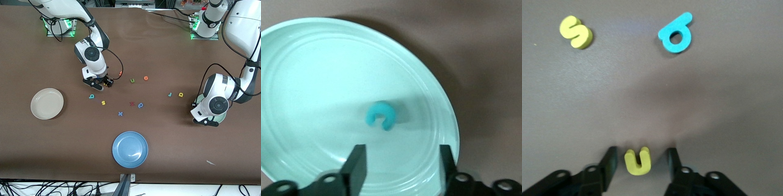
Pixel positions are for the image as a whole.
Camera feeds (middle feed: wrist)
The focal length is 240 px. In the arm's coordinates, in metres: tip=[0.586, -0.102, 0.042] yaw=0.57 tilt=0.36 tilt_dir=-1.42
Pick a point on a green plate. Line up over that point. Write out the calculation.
Green plate: at (281, 71)
Spot straight below the gripper: (411, 123)
Offset right in the picture: about -0.109 m
Offset up in the picture: about 0.043 m
Picture right, in the arm's axes = (cos(yaw), sin(yaw)) = (cos(0.57), sin(0.57)) = (0.842, 0.540)
Picture up, in the arm's axes = (-sin(yaw), cos(yaw)) = (-0.540, 0.842)
Move = offset right * picture right + offset up * picture up = -0.109 * (0.842, 0.540) + 0.043 * (-0.540, 0.842) = (-0.115, -0.023) m
Goal = tip + move = (0.586, -0.102) + (-0.115, -0.023) = (0.471, -0.125) m
Distance to move = sqrt((-0.115)^2 + (-0.023)^2) = 0.117 m
Lined up before the move (within 0.02 m)? 0.117 >= 0.02, so no
